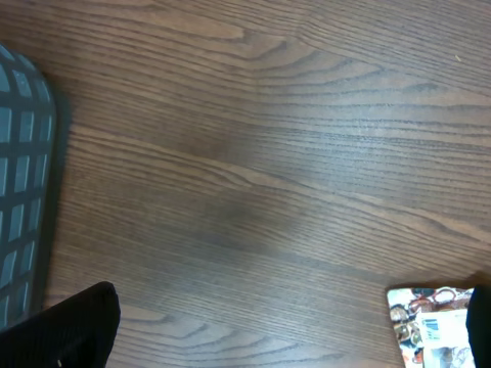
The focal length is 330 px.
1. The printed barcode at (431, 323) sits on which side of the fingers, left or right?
right
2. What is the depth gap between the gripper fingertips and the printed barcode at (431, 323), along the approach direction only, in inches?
6.8in
